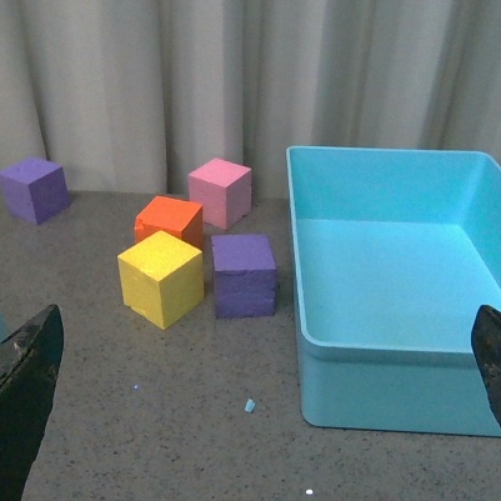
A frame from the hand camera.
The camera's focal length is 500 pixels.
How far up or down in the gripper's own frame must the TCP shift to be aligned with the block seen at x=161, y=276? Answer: 21.2 cm down.
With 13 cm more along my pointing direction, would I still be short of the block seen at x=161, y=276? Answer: Yes.
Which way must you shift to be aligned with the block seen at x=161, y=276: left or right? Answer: left
